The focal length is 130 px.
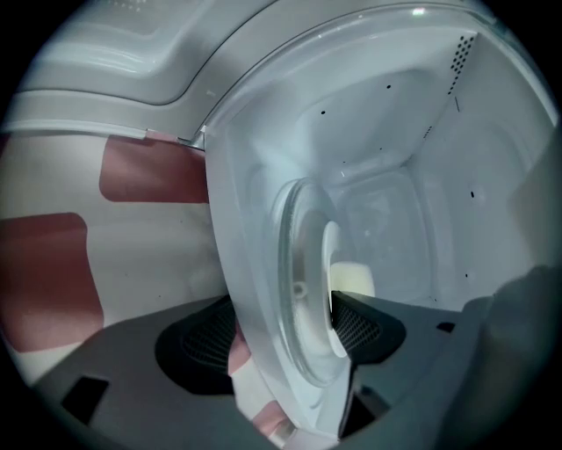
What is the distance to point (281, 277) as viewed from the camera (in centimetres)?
8.1

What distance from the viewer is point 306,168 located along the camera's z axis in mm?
163

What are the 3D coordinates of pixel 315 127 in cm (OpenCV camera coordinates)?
(2.9, -9.1, 10.1)

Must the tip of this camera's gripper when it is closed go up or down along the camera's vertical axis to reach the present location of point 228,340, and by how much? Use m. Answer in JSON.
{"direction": "down", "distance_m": 0.026}

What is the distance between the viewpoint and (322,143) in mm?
133

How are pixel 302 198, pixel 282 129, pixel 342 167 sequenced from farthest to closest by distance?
pixel 342 167 > pixel 302 198 > pixel 282 129

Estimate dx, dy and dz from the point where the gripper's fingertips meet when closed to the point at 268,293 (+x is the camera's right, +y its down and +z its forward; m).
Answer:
(-0.017, -0.016, -0.039)

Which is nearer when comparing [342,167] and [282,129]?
[282,129]

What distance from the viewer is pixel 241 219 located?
0.066 meters

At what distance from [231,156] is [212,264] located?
0.075 meters

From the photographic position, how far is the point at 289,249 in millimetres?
88

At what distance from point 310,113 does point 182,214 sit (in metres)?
0.117

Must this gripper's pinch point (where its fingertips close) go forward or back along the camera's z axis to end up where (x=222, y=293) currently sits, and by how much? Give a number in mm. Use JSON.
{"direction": "back", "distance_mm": 22}

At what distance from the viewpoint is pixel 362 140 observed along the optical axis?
0.139 m

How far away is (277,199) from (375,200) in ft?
0.778

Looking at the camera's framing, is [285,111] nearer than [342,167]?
Yes

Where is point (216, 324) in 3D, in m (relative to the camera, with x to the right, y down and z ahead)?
(-0.038, 0.055, 0.061)

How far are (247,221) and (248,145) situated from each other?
55mm

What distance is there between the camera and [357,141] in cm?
14.3

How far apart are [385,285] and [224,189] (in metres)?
0.337

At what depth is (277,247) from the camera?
0.086m

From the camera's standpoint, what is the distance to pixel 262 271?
72 millimetres

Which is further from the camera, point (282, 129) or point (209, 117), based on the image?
point (282, 129)

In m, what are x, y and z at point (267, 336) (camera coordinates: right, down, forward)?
(-0.009, 0.062, 0.064)

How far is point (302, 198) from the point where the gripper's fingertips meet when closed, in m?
0.082

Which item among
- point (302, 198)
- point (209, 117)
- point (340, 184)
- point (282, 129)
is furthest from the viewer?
point (340, 184)

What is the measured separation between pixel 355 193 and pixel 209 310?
29.8 centimetres
